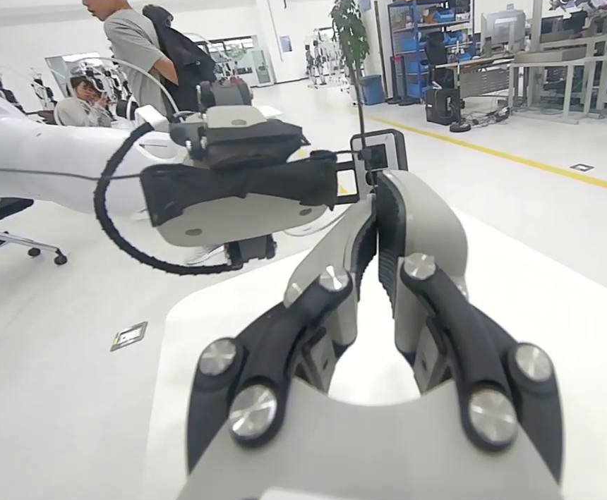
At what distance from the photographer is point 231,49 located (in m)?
6.211

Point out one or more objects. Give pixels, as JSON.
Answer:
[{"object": "zip tie", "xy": [358, 97]}]

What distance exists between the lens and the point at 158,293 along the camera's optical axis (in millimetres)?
2108

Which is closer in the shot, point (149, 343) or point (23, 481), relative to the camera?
point (23, 481)

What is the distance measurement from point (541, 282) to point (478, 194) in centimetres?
177.9

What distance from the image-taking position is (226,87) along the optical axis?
0.148 m

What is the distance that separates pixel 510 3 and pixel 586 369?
619.2 centimetres

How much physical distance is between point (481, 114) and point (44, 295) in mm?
4184

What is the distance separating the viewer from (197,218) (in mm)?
114

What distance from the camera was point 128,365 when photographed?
171.1cm

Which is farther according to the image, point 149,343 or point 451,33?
point 451,33

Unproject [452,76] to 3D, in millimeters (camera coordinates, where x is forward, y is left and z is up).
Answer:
(3221, -1788, 2100)

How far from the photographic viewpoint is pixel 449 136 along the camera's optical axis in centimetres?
302.4

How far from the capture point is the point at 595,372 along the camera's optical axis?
0.316m

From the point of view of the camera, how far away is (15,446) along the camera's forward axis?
1550 mm

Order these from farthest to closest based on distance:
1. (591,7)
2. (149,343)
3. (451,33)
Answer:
1. (451,33)
2. (591,7)
3. (149,343)

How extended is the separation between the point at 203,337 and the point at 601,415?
498mm

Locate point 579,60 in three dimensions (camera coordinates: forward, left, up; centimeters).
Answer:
(232.8, -273.0, 186.6)
